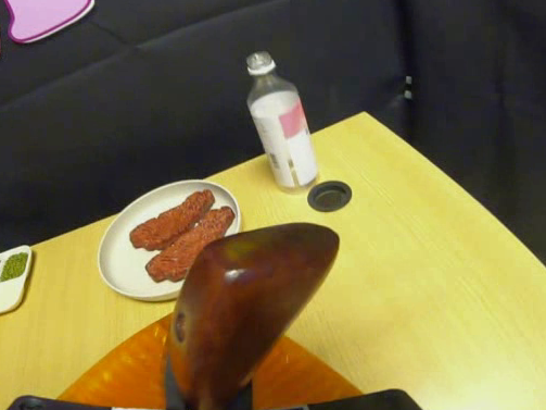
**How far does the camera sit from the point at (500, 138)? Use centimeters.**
62.9

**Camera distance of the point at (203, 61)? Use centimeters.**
52.6

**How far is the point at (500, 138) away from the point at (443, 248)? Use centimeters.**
49.8

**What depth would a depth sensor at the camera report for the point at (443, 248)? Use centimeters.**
31.5

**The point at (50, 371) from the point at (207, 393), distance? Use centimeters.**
36.7

